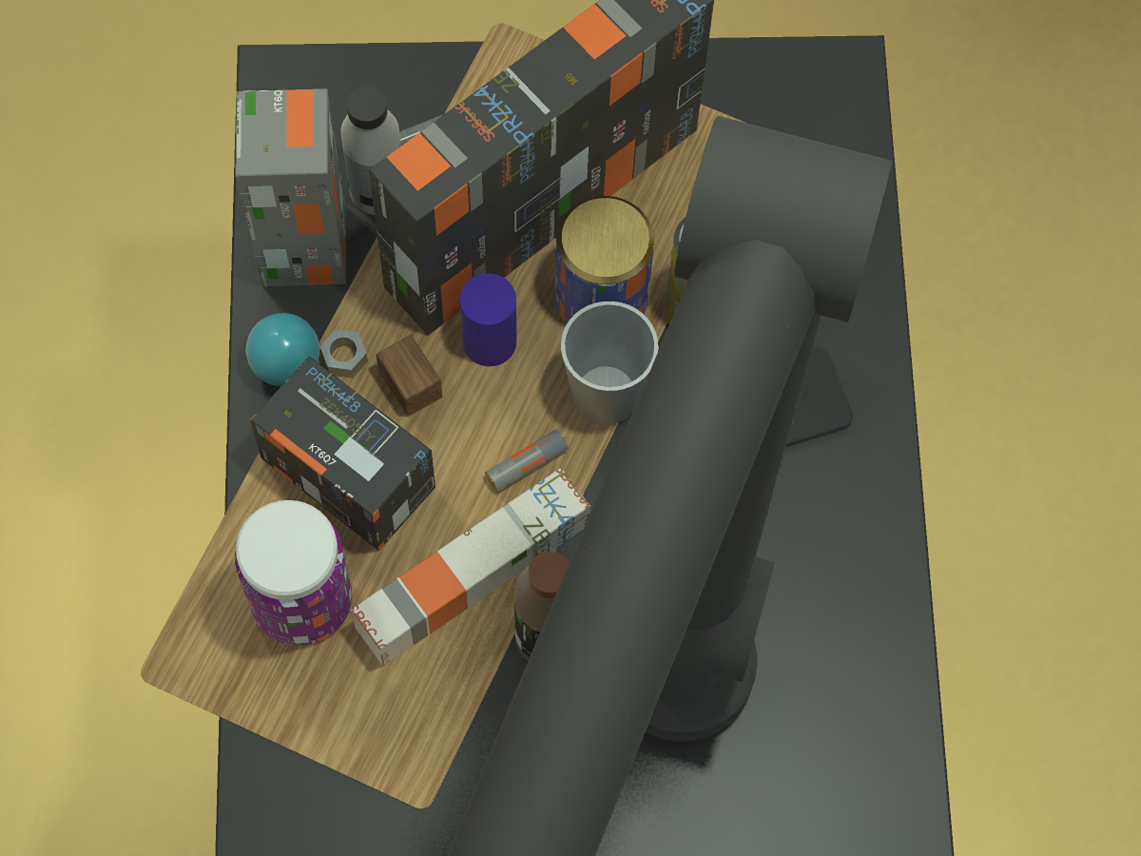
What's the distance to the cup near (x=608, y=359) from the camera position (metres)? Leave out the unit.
1.88
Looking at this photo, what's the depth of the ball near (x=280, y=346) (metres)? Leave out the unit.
1.83
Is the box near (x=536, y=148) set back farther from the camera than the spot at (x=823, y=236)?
yep
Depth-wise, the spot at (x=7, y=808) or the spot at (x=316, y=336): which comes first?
spot at (x=316, y=336)
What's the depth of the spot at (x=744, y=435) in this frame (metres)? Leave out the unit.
1.18
